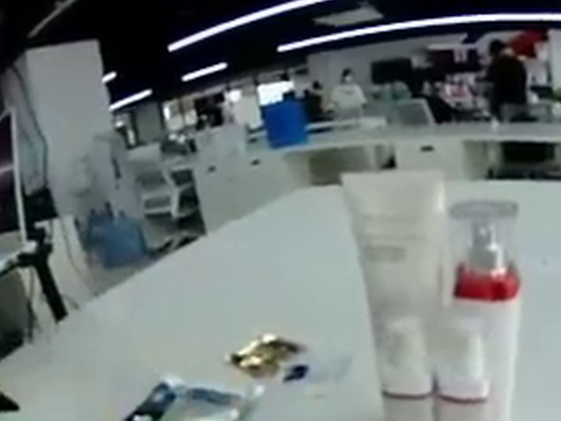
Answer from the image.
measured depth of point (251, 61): 573 cm
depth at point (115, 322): 61 cm
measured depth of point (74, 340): 58 cm
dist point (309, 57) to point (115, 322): 555 cm
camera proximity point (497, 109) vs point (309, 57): point (497, 109)
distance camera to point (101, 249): 369 cm
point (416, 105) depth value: 354 cm
